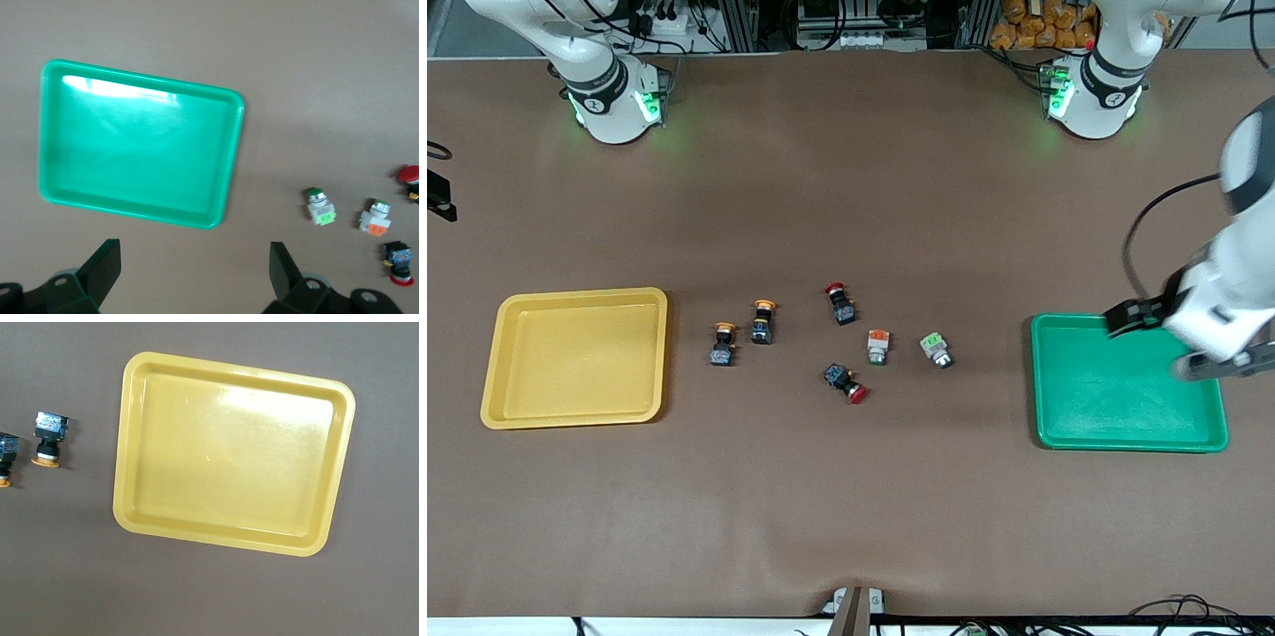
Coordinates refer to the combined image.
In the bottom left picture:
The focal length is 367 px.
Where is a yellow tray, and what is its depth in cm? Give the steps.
Location: (218, 535)
Edge pixels: (118, 438), (341, 472)
Size in pixels = sqrt((341 - 118)^2 + (472 - 438)^2) = 226 px
Actual size ≈ 32.9 cm
Distance from the camera = focal length * actual size / size in pixels = 367 * 32.9 / 226 = 53.4 cm
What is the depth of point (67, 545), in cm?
60.0
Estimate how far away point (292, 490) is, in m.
0.57
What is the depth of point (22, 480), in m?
0.58
